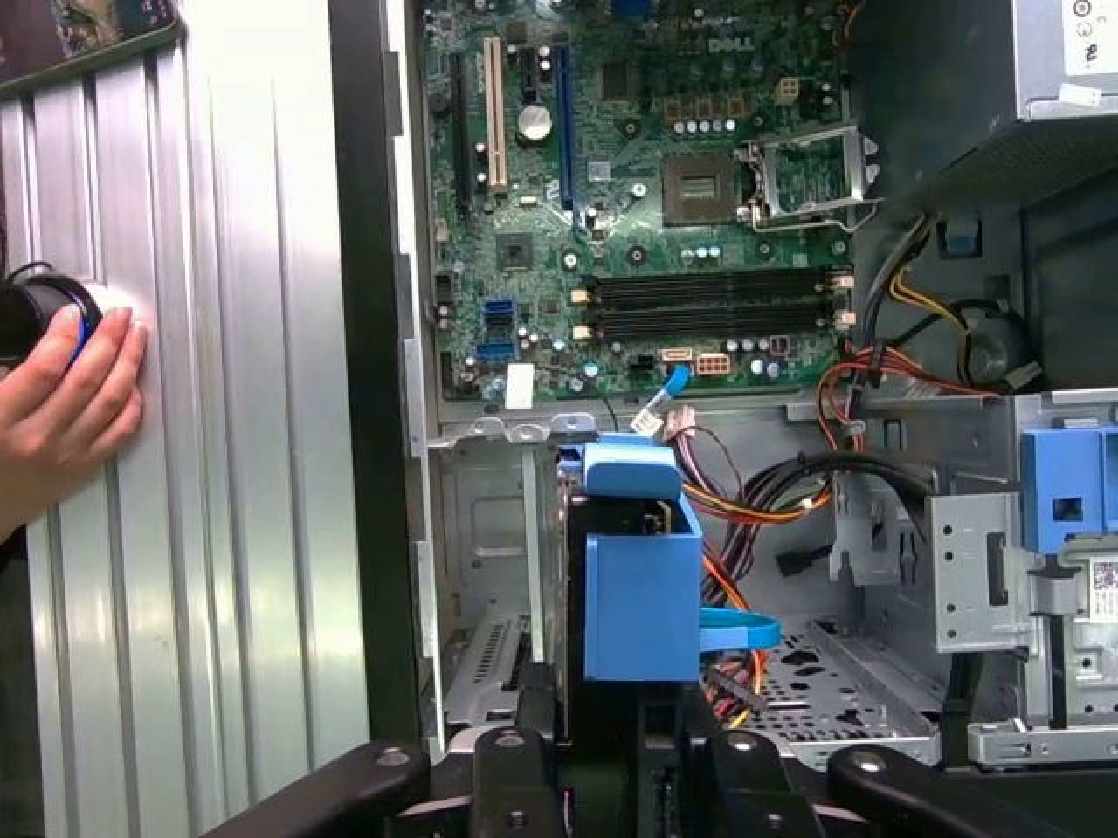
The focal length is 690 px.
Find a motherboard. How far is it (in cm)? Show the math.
Pixel: (650, 166)
Endpoints: (434, 201), (860, 189)
Size in pixels = √((860 − 434)² + (201 − 189)²) = 426 px
Physical size ≈ 24.4 cm
Distance = focal length × physical size ÷ size in pixels = 690 × 24.4 ÷ 426 = 39.5 cm
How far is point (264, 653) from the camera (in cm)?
43.5
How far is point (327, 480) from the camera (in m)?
0.43
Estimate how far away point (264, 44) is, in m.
0.43
